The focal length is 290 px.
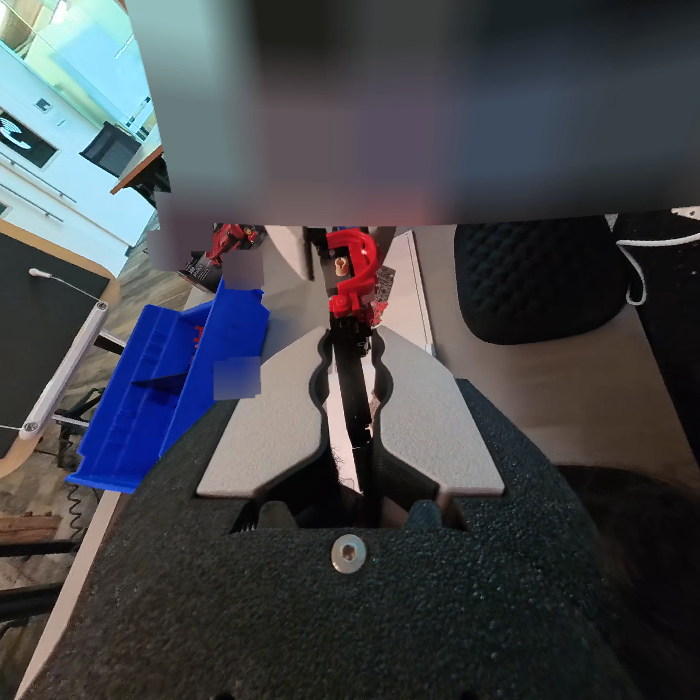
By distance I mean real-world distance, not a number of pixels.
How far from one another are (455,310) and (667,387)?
0.544 feet

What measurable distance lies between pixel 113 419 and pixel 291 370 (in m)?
0.483

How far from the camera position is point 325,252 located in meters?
0.140

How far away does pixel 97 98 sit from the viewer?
393.7 cm

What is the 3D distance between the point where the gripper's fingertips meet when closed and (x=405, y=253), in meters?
0.278

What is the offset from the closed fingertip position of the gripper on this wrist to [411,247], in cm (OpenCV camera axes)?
(8.0, -12.4, 23.7)

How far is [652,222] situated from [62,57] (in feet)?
20.169

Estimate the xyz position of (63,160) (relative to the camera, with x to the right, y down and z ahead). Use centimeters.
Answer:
(-372.4, -246.5, 381.4)

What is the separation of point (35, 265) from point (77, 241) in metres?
4.746

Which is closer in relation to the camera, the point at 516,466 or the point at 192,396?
the point at 516,466

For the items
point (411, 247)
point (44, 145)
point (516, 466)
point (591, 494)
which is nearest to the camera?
point (516, 466)

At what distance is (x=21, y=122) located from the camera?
3.548 metres

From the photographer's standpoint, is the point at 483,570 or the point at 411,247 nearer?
the point at 483,570

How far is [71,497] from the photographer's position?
2.043 m

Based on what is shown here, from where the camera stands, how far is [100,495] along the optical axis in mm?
1872

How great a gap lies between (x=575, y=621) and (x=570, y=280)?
0.269 m

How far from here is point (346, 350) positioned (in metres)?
0.128

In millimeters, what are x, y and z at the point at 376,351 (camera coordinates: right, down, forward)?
(11, 1, 124)

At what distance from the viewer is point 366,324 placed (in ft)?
0.449

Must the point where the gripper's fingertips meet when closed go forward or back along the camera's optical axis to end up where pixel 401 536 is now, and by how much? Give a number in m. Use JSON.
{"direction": "back", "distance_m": 0.092}

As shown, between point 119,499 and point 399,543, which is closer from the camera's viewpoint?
point 399,543

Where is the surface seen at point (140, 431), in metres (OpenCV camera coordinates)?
(-0.329, 0.127, 0.461)

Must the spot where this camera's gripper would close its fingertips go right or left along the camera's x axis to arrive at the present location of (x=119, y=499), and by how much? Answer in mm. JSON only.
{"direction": "left", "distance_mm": 385}

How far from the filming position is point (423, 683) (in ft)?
0.123

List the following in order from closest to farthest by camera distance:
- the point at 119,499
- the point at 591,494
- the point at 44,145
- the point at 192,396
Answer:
the point at 591,494 < the point at 192,396 < the point at 119,499 < the point at 44,145

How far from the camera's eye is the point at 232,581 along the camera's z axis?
4.7 cm

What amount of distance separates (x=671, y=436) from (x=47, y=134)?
19.839 feet
